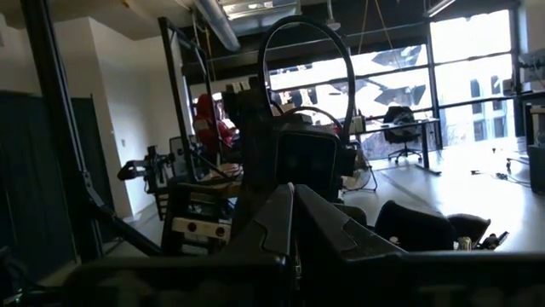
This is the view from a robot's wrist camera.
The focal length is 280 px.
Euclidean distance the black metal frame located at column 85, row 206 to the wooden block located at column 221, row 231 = 19 in
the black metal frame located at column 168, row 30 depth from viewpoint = 71 in
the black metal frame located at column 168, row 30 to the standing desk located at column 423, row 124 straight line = 151 in
